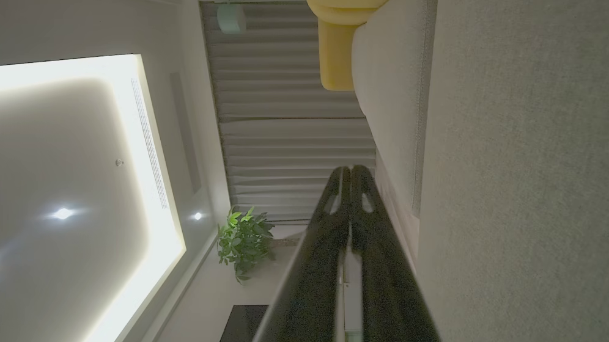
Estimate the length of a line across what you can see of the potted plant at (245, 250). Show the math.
True span ≈ 75.4 cm
Edge pixels: (245, 214), (246, 279)
Apparent span = √((246 - 245)² + (279 - 214)²) = 65 px
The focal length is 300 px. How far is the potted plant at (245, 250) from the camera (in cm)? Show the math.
Distance = focal length · true span / apparent span = 300 · 75.4 / 65 = 348.0 cm
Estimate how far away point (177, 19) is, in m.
3.444
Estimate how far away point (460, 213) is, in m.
0.288
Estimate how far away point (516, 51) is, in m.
0.198
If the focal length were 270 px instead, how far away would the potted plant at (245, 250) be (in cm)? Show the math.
Distance = focal length · true span / apparent span = 270 · 75.4 / 65 = 313.2 cm
